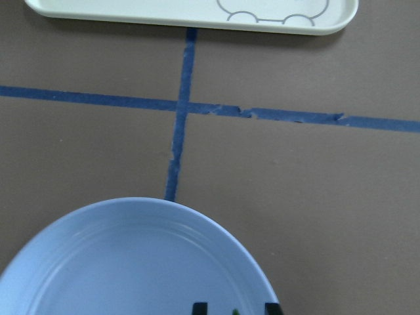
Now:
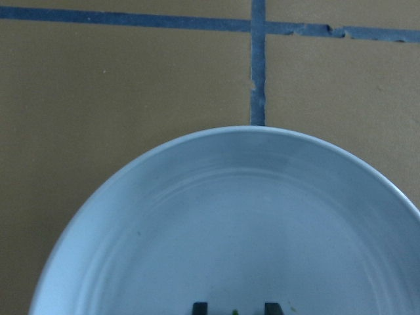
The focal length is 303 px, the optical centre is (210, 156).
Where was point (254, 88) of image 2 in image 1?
[172, 158]
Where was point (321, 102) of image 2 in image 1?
[223, 172]
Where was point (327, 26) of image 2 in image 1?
[238, 108]
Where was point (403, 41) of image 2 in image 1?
[301, 121]
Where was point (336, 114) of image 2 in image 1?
[234, 182]
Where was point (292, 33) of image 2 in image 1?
[209, 112]
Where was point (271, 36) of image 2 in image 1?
[192, 115]
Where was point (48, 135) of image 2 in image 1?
[15, 189]
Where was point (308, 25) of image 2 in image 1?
[222, 107]
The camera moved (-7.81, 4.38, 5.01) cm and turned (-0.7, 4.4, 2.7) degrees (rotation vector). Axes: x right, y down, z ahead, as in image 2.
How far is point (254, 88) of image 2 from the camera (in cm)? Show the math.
Match in image 1: (172, 158)
Lens distortion: small
Corrected for the turn = (172, 158) rotated by (0.7, -4.4, -2.7) degrees = (148, 157)
Disparity in x = 148 - 254 = -106 px
Pixels from centre = 148 - 210 = -62 px
Depth = (focal length · move right - pixels from centre · move ahead) / disparity = (303 · (-7.81) - (-62) · 5.01) / (-106) = (-2366.43 - (-310.62)) / (-106) = -2055.81 / (-106) = 19.4 cm
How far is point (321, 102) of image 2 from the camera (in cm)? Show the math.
Match in image 1: (223, 172)
Lens distortion: small
Corrected for the turn = (223, 172) rotated by (0.7, -4.4, -2.7) degrees = (200, 168)
Disparity in x = 200 - 321 = -121 px
Pixels from centre = 200 - 210 = -10 px
Depth = (focal length · move right - pixels from centre · move ahead) / disparity = (303 · (-7.81) - (-10) · 5.01) / (-121) = (-2366.43 - (-50.1)) / (-121) = -2316.33 / (-121) = 19.1 cm
